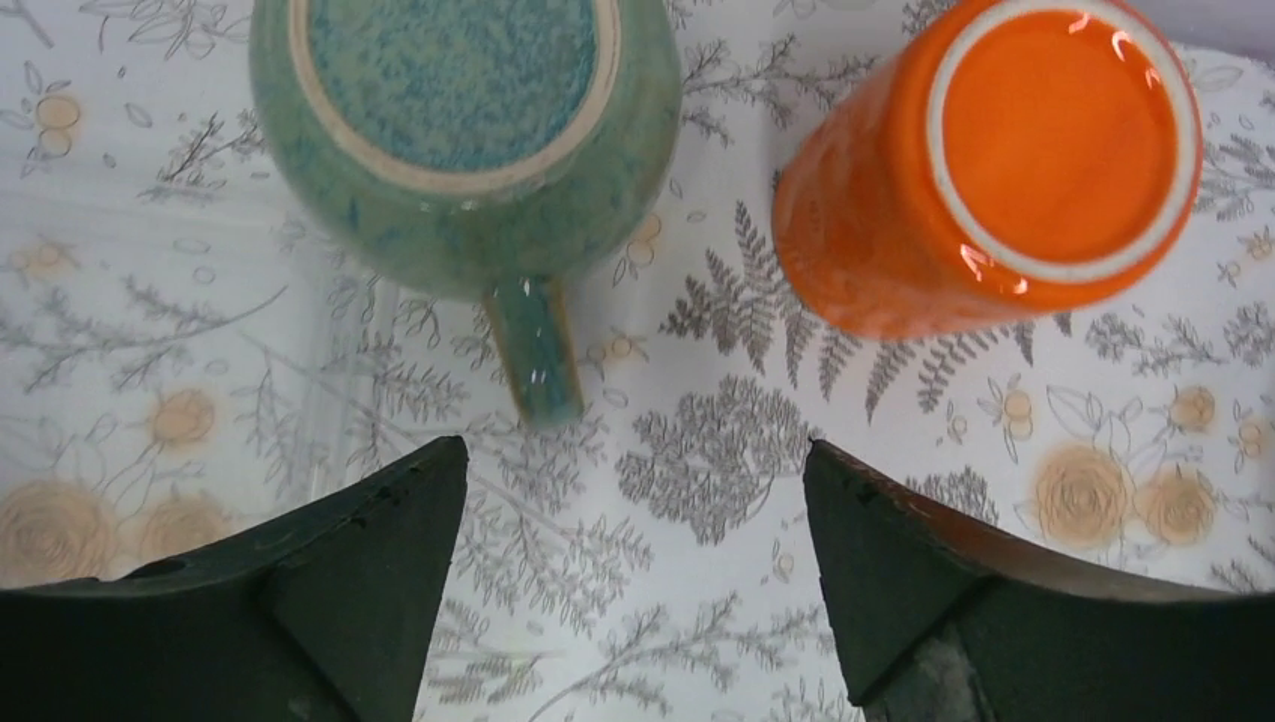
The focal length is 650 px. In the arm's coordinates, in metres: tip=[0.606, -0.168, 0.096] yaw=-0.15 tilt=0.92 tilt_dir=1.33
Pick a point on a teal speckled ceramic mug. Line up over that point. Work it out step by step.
Teal speckled ceramic mug: pixel (471, 121)
Where the gripper would land: (607, 431)
Offset right in the picture ≈ -0.036 m
Offset up in the picture ≈ 0.071 m
Picture right, in the arm's axes = (cos(yaw), sin(yaw)) = (cos(-0.15), sin(-0.15)) = (0.989, -0.149)
Picture up, in the arm's axes = (-sin(yaw), cos(yaw)) = (0.149, 0.989)
Move = offset right * picture right + offset up * picture up = -0.036 * (0.989, -0.149) + 0.071 * (0.149, 0.989) = (-0.025, 0.076) m
Goal = tip + move = (0.606, -0.168) + (-0.025, 0.076) = (0.581, -0.092) m
Distance to move = sqrt((-0.025)^2 + 0.076^2) = 0.080 m
Lined up already (within 0.02 m)? 0.080 >= 0.02, so no
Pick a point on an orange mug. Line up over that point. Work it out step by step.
Orange mug: pixel (985, 194)
Where the gripper would land: (607, 431)
Offset right in the picture ≈ 0.082 m
Offset up in the picture ≈ 0.060 m
Picture right, in the arm's axes = (cos(yaw), sin(yaw)) = (cos(-0.15), sin(-0.15)) = (0.989, -0.149)
Picture up, in the arm's axes = (-sin(yaw), cos(yaw)) = (0.149, 0.989)
Move = offset right * picture right + offset up * picture up = 0.082 * (0.989, -0.149) + 0.060 * (0.149, 0.989) = (0.090, 0.047) m
Goal = tip + move = (0.606, -0.168) + (0.090, 0.047) = (0.696, -0.121) m
Distance to move = sqrt(0.090^2 + 0.047^2) = 0.102 m
Lined up already (within 0.02 m)? 0.102 >= 0.02, so no
